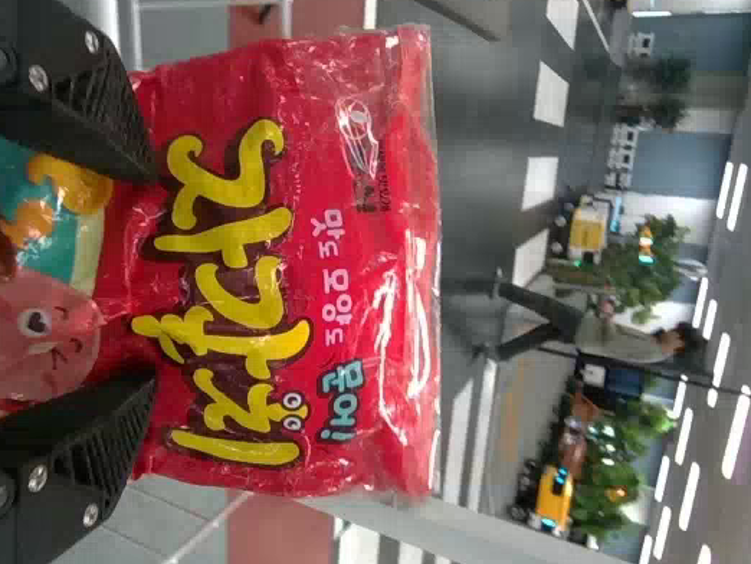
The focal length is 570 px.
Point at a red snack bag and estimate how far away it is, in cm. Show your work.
Location: (269, 274)
Opposite edges: (265, 42), (265, 491)
Size in the image = 491 - 42 = 449 px
Physical size: about 13.8 cm
Depth = focal length * physical size / size in the image = 570 * 13.8 / 449 = 17.5 cm
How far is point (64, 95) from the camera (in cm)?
12.5
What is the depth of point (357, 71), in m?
0.166
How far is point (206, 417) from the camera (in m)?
0.168
